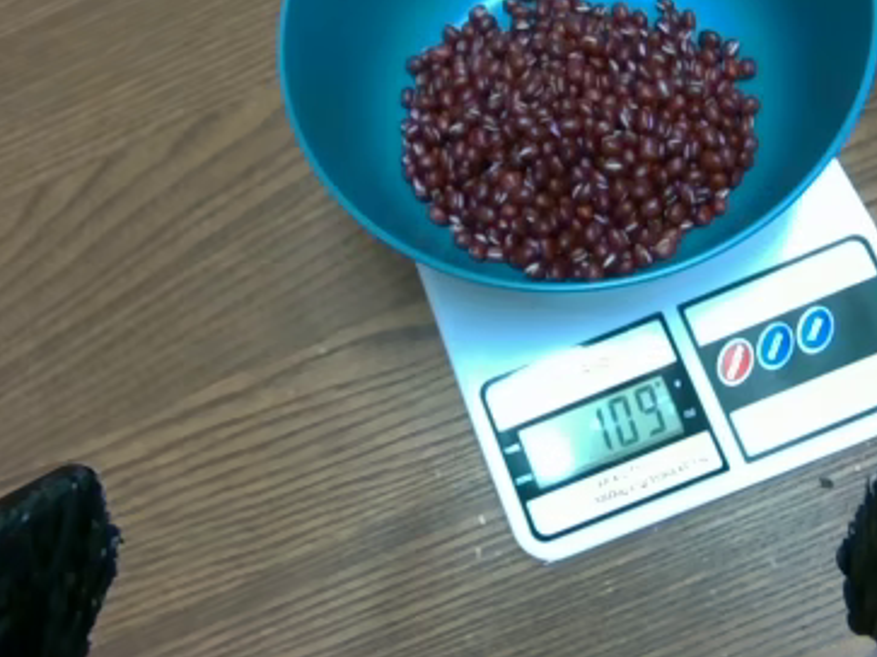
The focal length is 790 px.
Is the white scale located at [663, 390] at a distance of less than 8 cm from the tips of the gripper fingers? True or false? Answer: false
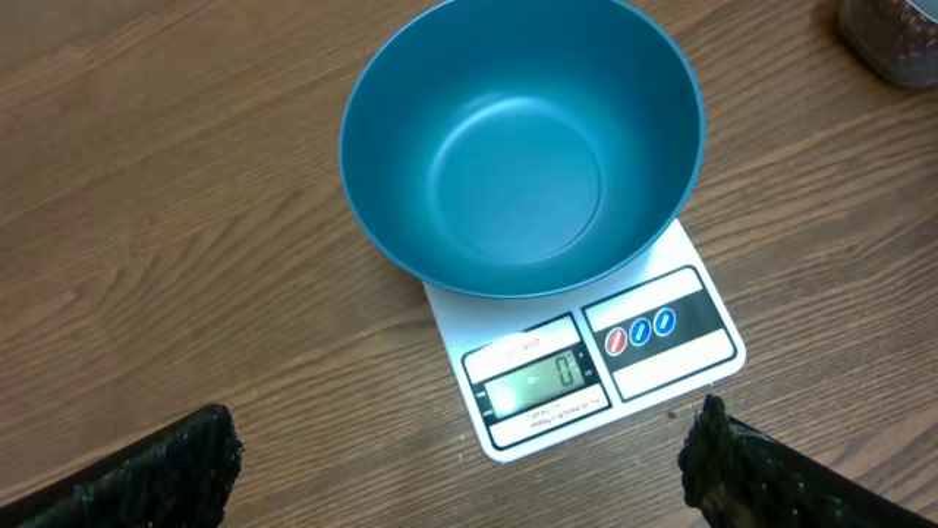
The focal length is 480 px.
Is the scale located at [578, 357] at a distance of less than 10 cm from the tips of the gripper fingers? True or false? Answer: false
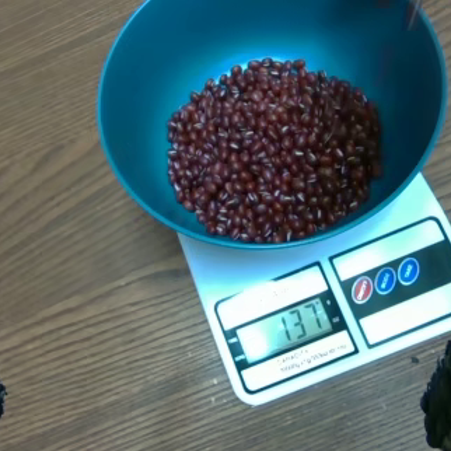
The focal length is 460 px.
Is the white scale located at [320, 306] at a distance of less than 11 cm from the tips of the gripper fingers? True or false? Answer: false
